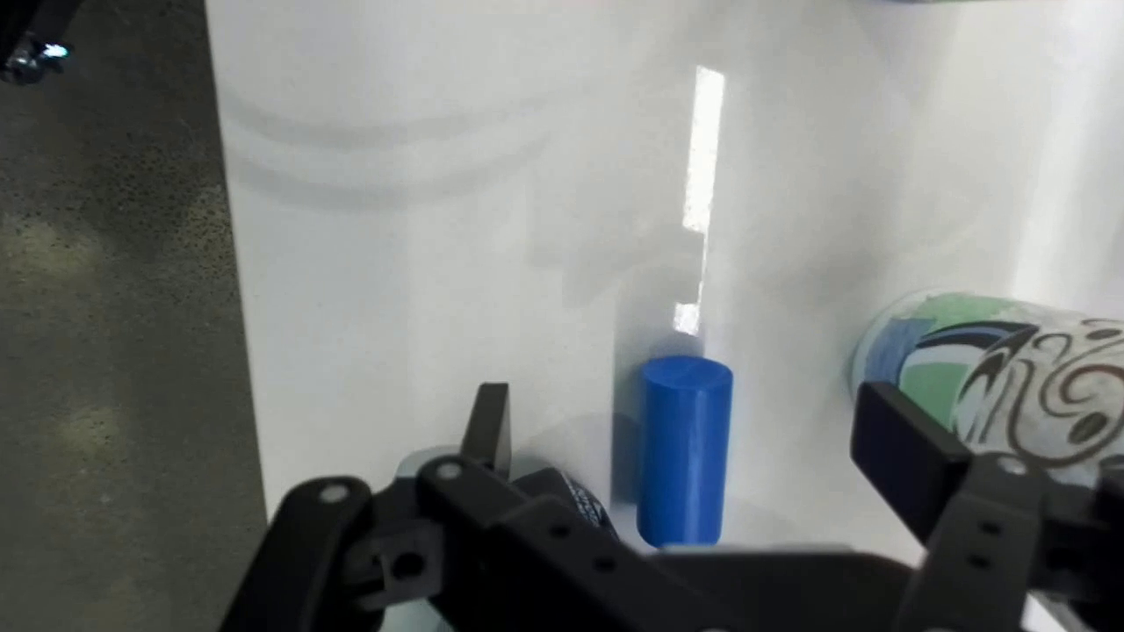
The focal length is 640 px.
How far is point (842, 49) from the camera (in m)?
0.208
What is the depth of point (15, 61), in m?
0.841
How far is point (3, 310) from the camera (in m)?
0.998
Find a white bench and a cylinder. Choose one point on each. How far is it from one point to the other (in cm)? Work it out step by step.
White bench: at (422, 290), depth ≈ 21.3 cm
Cylinder: at (683, 457), depth ≈ 22.5 cm
Difference in the image plane ≈ 10.6 cm
Depth difference = 22.5 - 21.3 = 1.2 cm
Straight-line distance = √(difference in the image plane² + depth difference²) = √(10.6² + 1.2²) = 10.7 cm
